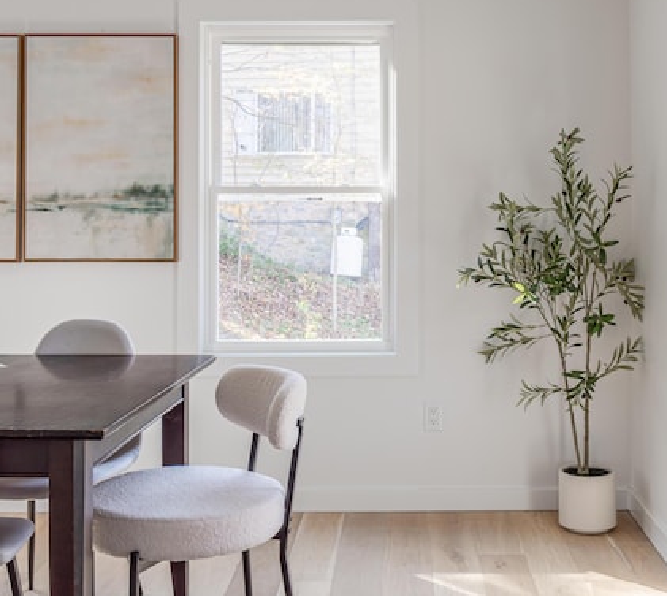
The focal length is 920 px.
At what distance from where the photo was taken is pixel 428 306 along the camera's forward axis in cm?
399

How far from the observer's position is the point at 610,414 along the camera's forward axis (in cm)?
403

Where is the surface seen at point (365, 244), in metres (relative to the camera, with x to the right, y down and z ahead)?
(0.14, -0.23, 4.07)

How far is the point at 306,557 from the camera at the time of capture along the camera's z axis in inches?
134

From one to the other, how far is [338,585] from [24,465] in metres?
1.61

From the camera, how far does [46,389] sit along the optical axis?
2.23m

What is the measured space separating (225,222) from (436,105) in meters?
1.04

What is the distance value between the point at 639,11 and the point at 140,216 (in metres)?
2.22

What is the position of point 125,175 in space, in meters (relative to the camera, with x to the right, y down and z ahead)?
(-0.89, -0.52, 3.86)

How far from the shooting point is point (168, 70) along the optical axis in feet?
12.7

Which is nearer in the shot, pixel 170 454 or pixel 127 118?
pixel 170 454

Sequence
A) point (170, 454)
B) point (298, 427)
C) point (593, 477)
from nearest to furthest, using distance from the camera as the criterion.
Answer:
point (298, 427) < point (170, 454) < point (593, 477)

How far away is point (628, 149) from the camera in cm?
398

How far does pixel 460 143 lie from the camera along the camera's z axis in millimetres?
3958

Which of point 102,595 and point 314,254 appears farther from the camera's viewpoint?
point 314,254

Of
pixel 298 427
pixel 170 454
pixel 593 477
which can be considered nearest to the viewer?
pixel 298 427

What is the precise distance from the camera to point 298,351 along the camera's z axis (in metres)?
4.02

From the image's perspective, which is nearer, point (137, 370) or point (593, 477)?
point (137, 370)

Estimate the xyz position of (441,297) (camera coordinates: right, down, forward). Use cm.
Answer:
(46, 0, 399)

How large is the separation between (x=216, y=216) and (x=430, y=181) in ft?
3.08

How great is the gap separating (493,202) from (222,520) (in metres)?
2.27

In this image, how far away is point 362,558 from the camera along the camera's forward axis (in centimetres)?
340

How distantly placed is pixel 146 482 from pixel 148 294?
167 centimetres
